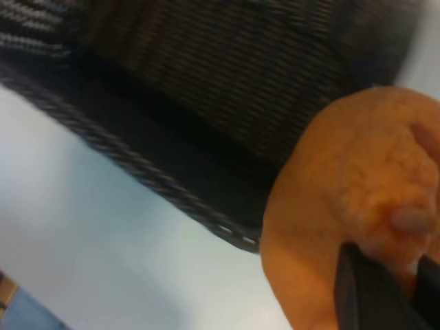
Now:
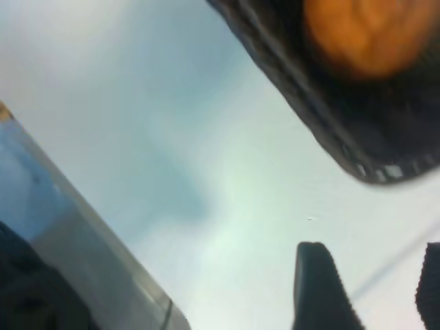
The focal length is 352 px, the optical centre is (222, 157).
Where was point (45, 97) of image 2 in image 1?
[26, 234]
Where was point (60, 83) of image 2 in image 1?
[34, 219]
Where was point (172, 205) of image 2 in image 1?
[143, 293]
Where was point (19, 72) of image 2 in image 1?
[4, 221]
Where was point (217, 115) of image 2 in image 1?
[155, 202]
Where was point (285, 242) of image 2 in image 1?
[246, 295]
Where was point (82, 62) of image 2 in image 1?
[46, 196]
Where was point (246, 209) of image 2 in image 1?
[203, 275]
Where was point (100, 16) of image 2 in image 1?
[51, 158]
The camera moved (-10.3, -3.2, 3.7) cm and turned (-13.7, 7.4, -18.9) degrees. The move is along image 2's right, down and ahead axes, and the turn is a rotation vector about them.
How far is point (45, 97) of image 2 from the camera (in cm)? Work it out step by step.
In image 1: (26, 234)
Lens distortion: small
With the camera's turn undone = (26, 234) rotated by (13.7, -7.4, 18.9) degrees = (-39, 72)
Parallax in x = -39 - 45 = -84 px
Pixels from centre = -39 - 222 = -261 px
Depth = (focal length * move right - pixels from centre * move ahead) / parallax = (352 * (-10.3) - (-261) * 3.7) / (-84) = (-3625.6 - (-965.7)) / (-84) = -2659.9 / (-84) = 31.7 cm
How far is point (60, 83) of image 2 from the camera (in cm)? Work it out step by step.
In image 1: (34, 219)
Lens distortion: small
With the camera's turn undone = (34, 219) rotated by (13.7, -7.4, 18.9) degrees = (-27, 59)
Parallax in x = -27 - 60 = -87 px
Pixels from centre = -27 - 222 = -249 px
Depth = (focal length * move right - pixels from centre * move ahead) / parallax = (352 * (-10.3) - (-249) * 3.7) / (-87) = (-3625.6 - (-921.3)) / (-87) = -2704.3 / (-87) = 31.1 cm
